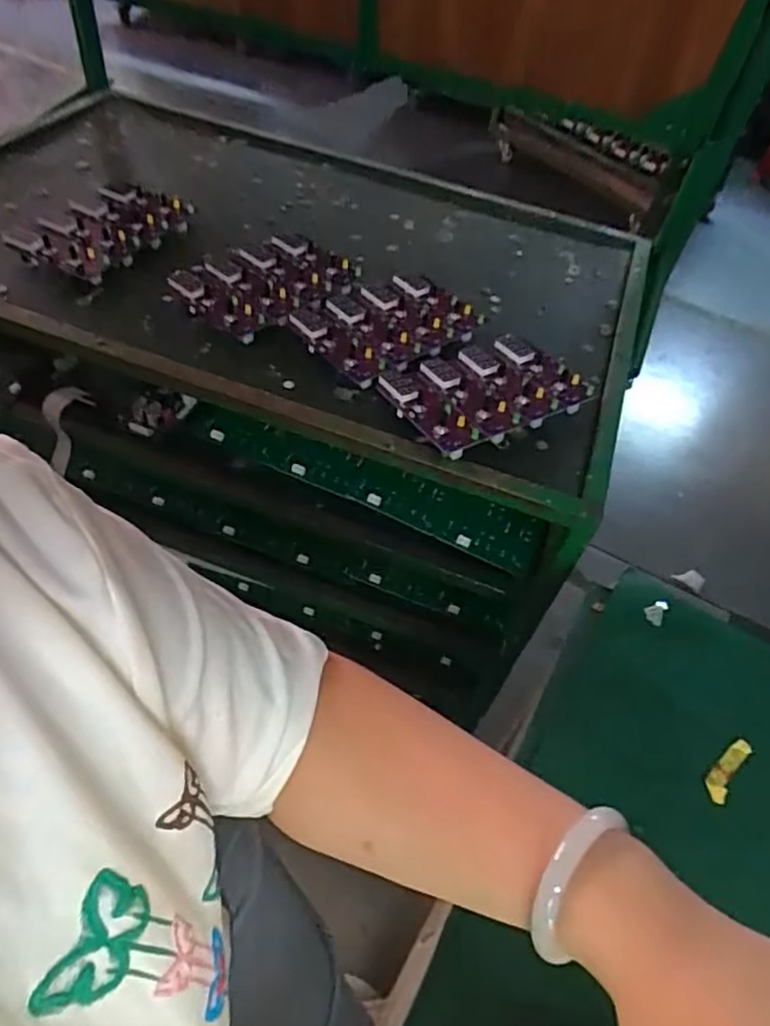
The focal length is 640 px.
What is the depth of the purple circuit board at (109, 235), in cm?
73.6
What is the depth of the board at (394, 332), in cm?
66.5
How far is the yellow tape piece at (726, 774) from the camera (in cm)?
43.4
